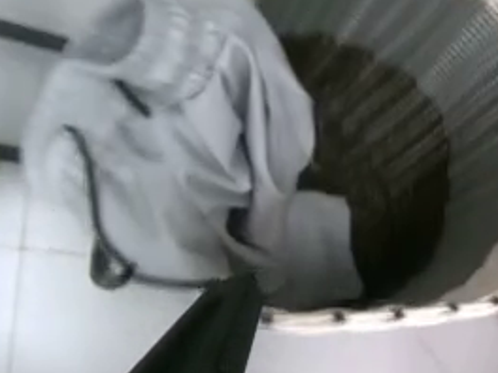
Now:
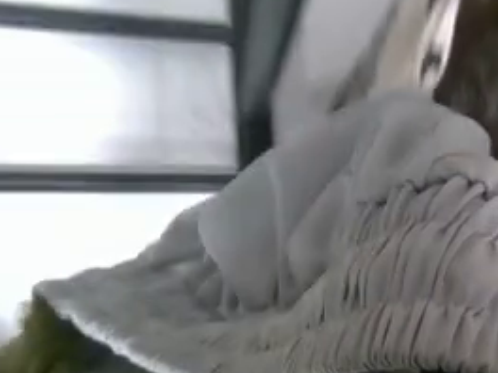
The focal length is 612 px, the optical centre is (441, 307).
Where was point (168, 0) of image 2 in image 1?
[61, 17]
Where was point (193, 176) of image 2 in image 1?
hidden
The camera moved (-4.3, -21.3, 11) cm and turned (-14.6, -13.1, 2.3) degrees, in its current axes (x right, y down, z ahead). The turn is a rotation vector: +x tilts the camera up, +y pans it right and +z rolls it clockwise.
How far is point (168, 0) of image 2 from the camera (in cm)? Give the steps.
In image 1: (61, 17)
Lens distortion: too large to triangulate
Depth ≈ 57.3 cm
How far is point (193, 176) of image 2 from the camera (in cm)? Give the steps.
In image 1: hidden, so can't triangulate
Depth ≈ 59.8 cm
